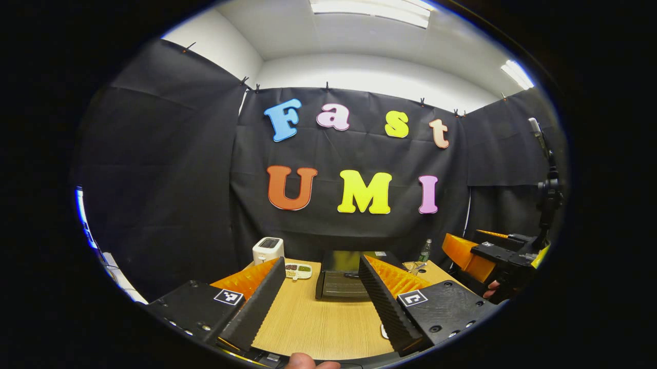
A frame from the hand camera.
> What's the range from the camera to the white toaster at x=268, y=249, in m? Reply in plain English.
Looking through the camera, the white toaster at x=268, y=249 is about 0.633 meters away.
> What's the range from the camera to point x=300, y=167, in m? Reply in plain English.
Looking through the camera, point x=300, y=167 is about 0.941 meters away.
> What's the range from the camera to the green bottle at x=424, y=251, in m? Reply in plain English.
Looking through the camera, the green bottle at x=424, y=251 is about 0.701 meters away.
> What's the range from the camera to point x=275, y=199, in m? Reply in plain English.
Looking through the camera, point x=275, y=199 is about 0.929 meters away.
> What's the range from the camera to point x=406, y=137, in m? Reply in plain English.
Looking through the camera, point x=406, y=137 is about 0.964 meters away.
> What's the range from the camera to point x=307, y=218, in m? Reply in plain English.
Looking through the camera, point x=307, y=218 is about 0.928 meters away.
